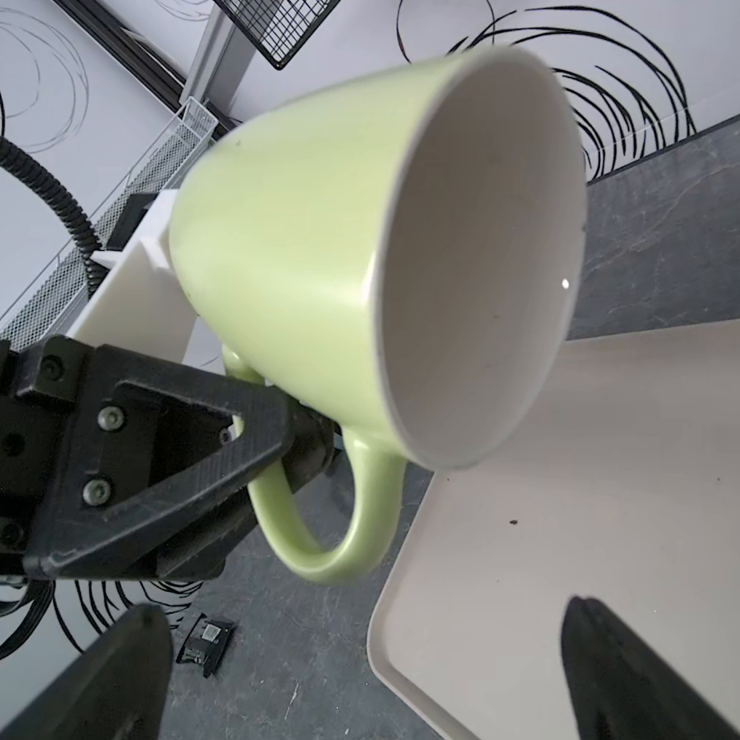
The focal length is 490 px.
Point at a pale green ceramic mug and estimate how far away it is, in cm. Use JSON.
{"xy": [376, 221], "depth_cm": 7.8}
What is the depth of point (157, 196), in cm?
20.4
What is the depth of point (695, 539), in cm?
25.4
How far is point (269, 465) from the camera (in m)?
0.133
